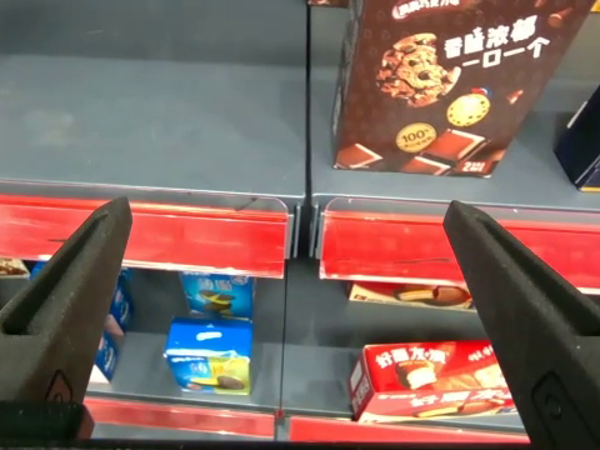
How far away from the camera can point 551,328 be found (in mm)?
84

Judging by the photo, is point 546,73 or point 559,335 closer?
point 559,335

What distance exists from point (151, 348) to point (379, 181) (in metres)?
0.46

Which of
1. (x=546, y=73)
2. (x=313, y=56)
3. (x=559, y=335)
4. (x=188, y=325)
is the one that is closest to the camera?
(x=559, y=335)

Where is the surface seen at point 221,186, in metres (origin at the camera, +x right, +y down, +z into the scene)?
(-0.046, -0.022, 0.234)

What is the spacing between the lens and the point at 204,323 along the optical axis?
0.47 m

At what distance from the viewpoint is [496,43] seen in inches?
7.39

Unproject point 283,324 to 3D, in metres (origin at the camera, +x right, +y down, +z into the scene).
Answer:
(-0.027, 0.151, 0.623)

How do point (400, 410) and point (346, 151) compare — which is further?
point (400, 410)

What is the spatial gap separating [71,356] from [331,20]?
14.15 inches

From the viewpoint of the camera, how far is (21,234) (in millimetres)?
230

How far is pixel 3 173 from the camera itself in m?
0.23

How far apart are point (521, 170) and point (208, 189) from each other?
0.617 ft

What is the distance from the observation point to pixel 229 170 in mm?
244

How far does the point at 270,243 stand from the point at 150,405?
0.42 metres

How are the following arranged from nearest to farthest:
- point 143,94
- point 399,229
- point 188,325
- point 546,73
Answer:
point 546,73
point 399,229
point 143,94
point 188,325

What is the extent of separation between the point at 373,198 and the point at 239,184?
7.7 cm

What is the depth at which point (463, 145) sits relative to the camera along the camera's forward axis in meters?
0.23

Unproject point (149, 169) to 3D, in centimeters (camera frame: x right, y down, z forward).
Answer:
(-9.1, -3.4, 24.0)

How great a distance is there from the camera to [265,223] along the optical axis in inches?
9.07

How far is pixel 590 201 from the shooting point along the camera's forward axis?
9.63 inches

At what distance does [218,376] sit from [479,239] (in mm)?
457

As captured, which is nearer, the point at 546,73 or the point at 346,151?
the point at 546,73
